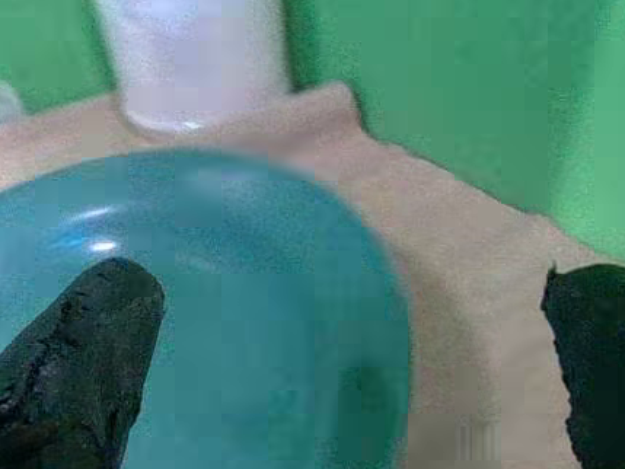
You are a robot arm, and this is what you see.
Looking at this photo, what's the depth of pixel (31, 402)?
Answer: 63 millimetres
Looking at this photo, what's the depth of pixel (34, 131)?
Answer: 367 millimetres
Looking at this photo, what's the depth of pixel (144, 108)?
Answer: 341 millimetres
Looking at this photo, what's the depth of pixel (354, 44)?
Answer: 325 millimetres
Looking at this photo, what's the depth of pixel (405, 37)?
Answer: 291 millimetres
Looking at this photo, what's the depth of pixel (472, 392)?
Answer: 196 millimetres
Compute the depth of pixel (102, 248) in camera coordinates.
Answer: 249 millimetres
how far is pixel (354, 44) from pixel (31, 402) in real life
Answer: 294 millimetres
